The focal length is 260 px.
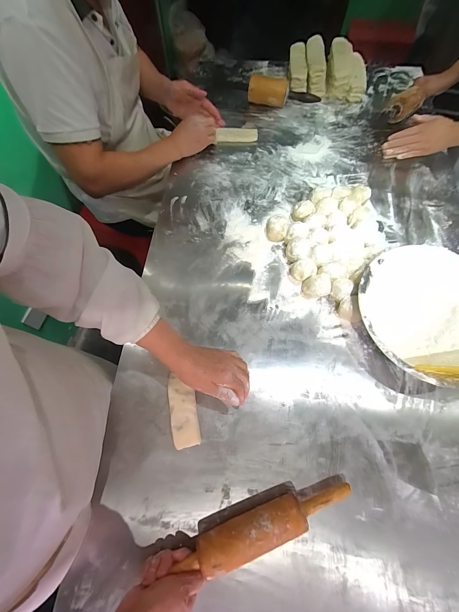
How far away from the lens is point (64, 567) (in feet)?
1.17

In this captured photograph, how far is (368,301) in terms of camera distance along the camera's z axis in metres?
0.52

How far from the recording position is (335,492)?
0.43 metres

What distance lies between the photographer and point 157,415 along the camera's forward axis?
1.651ft

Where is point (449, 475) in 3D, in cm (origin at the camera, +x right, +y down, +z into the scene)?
(38.8, 29.9, 46.0)

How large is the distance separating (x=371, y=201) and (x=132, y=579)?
0.91m

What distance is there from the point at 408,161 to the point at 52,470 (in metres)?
1.02

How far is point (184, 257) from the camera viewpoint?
0.64 metres

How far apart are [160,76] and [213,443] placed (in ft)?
3.32

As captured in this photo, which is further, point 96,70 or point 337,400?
point 96,70

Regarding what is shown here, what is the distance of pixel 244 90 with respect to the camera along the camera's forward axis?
2.820 ft

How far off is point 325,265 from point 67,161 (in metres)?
0.63

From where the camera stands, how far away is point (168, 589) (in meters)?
0.36

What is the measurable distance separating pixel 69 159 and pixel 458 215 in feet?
3.15

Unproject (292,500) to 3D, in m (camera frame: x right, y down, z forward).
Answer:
(0.101, 0.311, 0.419)

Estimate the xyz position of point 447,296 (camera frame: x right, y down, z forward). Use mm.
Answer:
(432, -19, 518)

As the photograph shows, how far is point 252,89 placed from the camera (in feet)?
2.74

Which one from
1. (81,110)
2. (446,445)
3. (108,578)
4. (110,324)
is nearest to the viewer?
(110,324)

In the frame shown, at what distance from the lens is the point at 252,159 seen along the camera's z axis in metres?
0.77

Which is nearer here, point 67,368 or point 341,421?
point 67,368

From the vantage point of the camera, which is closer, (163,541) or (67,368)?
(67,368)

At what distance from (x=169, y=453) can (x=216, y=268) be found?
15.62 inches

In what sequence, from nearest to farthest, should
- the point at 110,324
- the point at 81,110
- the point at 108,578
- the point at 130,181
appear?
the point at 110,324
the point at 108,578
the point at 81,110
the point at 130,181
